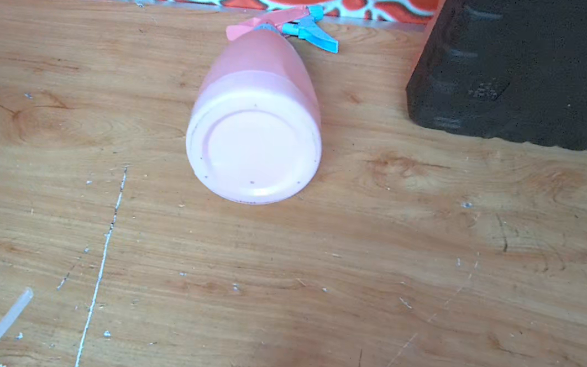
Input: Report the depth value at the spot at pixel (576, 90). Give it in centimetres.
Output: 24.3 centimetres
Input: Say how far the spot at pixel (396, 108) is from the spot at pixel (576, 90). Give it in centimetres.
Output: 11.5 centimetres
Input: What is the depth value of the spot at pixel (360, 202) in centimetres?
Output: 27.3 centimetres
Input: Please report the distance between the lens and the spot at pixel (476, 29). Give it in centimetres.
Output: 21.4 centimetres
